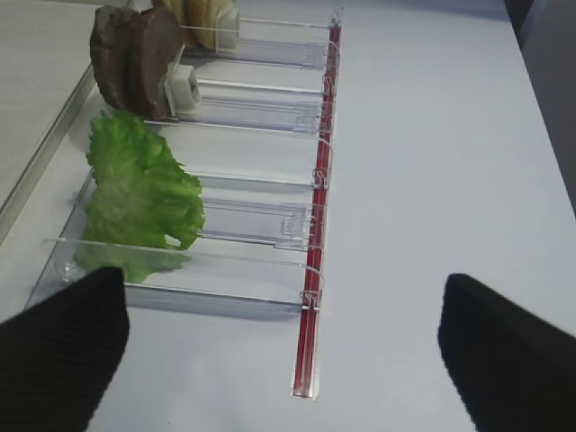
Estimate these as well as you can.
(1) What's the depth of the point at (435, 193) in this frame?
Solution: About 0.394 meters.
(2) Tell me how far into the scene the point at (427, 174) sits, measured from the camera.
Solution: About 0.406 meters.
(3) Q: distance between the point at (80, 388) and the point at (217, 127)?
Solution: About 0.359 meters.
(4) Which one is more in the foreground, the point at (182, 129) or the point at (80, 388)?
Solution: The point at (80, 388).
